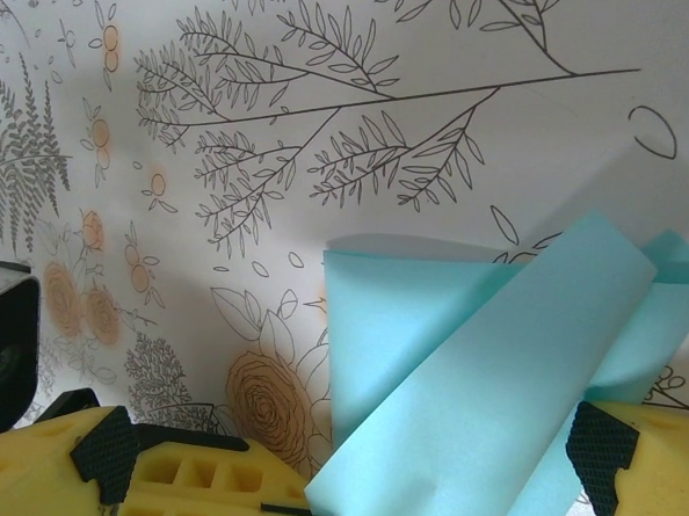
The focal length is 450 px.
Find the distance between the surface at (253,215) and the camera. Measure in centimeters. About 13.9 cm
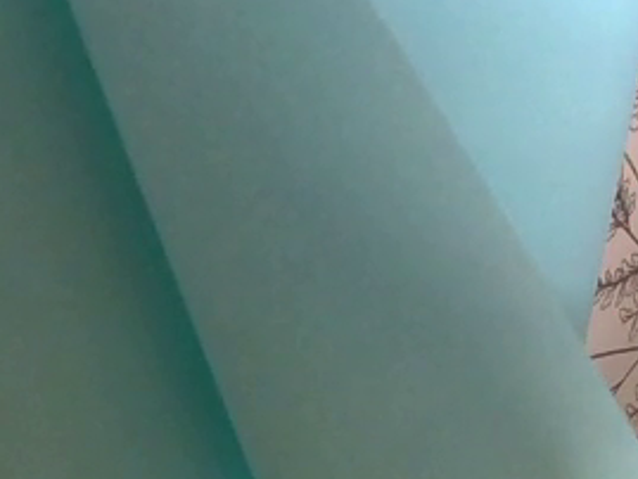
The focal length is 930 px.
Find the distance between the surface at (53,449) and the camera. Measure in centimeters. About 7.5 cm
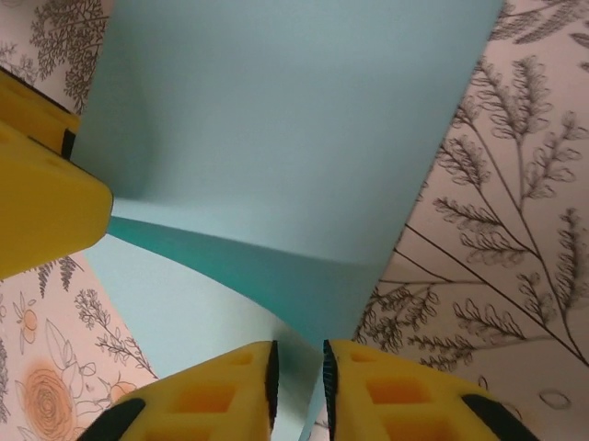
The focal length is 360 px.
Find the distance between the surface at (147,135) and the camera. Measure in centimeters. About 10.8 cm
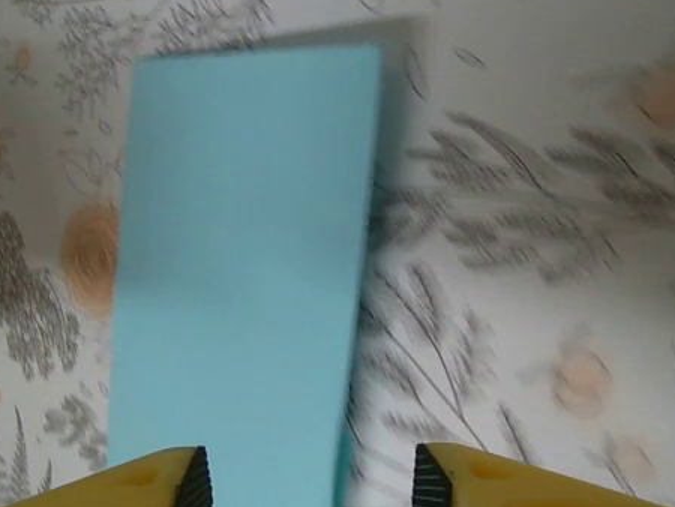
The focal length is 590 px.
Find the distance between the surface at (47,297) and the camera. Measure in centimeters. About 22.2 cm
